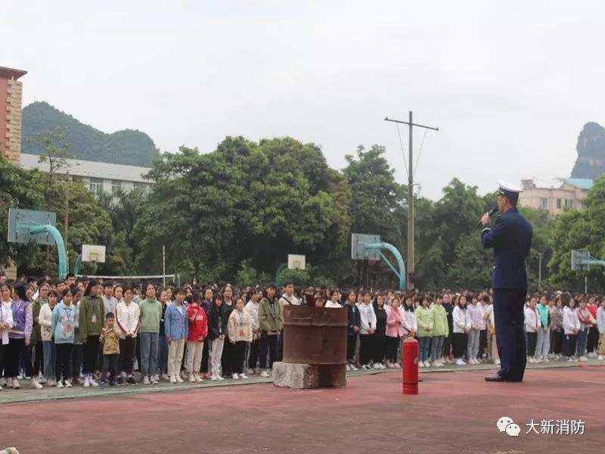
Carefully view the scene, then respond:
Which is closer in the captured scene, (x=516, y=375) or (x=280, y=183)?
(x=516, y=375)

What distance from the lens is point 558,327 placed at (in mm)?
22688

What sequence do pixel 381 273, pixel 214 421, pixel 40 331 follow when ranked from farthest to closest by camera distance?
pixel 381 273 → pixel 40 331 → pixel 214 421

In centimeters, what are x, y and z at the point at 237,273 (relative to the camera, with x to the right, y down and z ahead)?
(-374, 269, 4784)

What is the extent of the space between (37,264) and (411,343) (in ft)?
104

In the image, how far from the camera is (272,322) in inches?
666

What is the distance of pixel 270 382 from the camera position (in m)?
14.6

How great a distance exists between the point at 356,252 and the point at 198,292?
26009 mm

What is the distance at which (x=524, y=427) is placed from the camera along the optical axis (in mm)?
8461

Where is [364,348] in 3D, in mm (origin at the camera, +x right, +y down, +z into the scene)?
(1365, 2689, 18312)

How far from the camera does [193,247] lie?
41938 millimetres

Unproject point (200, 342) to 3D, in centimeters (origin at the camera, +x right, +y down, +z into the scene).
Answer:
(-189, 214, 1534)

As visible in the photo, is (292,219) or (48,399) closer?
(48,399)

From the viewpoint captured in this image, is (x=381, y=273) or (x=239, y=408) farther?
(x=381, y=273)

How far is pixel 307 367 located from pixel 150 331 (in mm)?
3240

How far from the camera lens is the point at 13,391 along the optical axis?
43.1 feet

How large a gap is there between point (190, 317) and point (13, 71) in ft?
123

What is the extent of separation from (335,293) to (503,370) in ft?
16.9

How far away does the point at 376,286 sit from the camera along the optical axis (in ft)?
181

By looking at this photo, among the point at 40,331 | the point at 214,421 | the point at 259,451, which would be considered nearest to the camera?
the point at 259,451

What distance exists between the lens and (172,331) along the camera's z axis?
14.7 m

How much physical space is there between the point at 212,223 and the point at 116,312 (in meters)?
27.7

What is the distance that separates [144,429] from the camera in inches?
345
